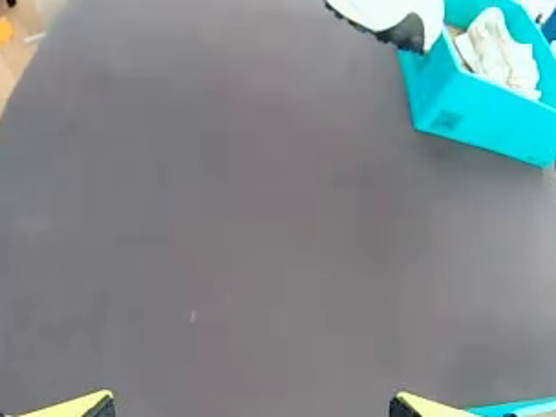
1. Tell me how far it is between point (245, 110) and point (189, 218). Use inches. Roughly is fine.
7 inches
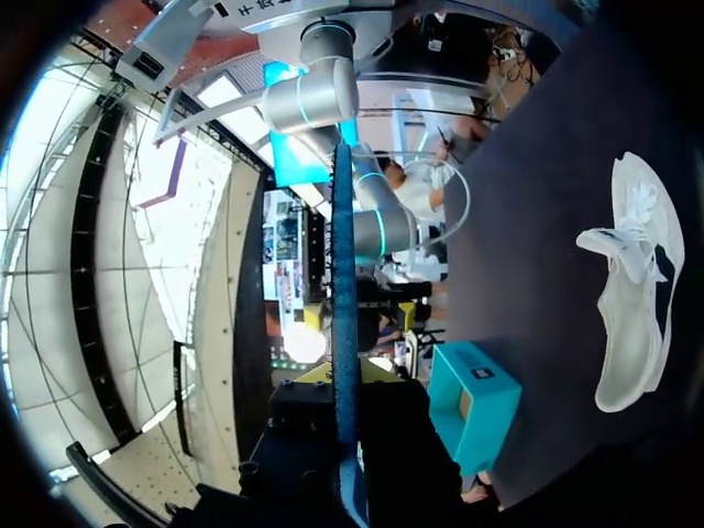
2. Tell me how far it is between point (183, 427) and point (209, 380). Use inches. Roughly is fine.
62 inches
